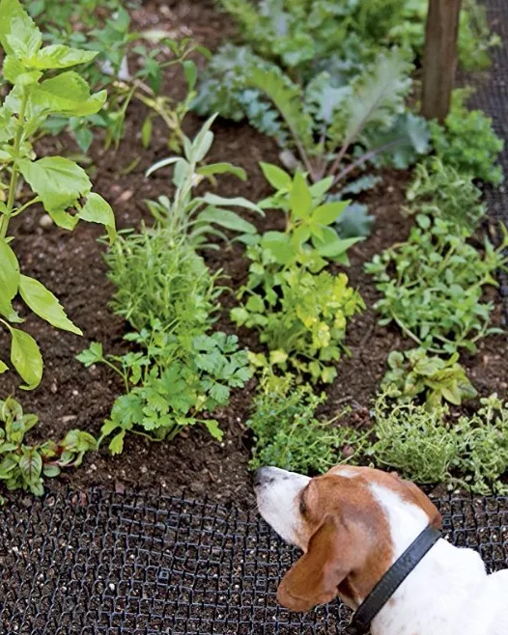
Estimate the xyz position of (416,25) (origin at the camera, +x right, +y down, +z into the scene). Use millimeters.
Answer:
(699, -1248, 5137)

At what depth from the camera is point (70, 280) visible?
13.5 ft

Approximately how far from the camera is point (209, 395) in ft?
11.7

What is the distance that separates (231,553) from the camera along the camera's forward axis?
3276 mm

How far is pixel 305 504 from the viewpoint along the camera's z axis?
261cm

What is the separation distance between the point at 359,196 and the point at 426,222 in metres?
0.38

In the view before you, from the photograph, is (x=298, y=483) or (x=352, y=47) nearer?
(x=298, y=483)

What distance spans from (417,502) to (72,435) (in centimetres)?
128

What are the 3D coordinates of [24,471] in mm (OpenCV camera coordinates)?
(-651, 439, 3398)

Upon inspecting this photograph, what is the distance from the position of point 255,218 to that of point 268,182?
0.19 metres

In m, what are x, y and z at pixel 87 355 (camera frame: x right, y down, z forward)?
(-0.49, 0.11, 3.56)

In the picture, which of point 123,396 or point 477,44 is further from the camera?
point 477,44

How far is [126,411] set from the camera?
3.43 m

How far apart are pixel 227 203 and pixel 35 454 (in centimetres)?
108

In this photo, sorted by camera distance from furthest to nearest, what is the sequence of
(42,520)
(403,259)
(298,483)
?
1. (403,259)
2. (42,520)
3. (298,483)

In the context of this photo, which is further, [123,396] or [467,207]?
[467,207]

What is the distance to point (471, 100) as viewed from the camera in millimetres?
5070

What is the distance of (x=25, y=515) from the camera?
3354mm

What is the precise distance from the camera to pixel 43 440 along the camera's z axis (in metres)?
3.55

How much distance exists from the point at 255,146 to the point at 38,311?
227 centimetres

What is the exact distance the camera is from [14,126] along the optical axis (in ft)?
8.57

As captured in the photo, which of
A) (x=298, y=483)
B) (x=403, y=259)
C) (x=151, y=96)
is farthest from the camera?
(x=151, y=96)

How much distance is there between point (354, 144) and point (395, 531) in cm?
247
